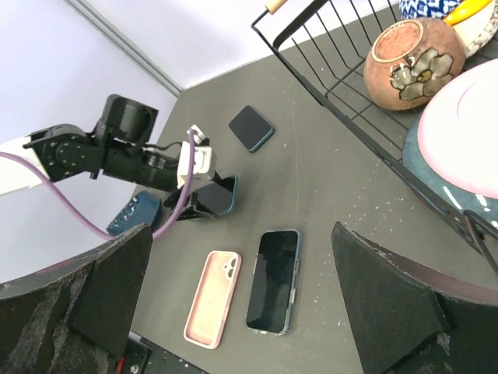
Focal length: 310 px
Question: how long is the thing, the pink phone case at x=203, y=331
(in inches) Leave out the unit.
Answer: 6.1

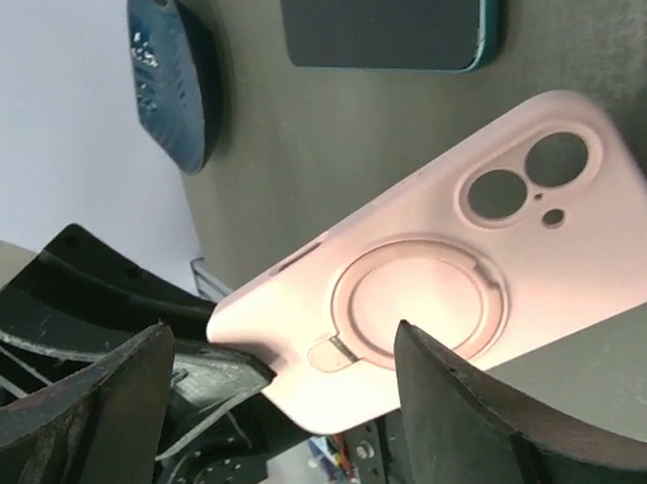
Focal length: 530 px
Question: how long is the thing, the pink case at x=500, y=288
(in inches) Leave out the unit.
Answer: 5.8

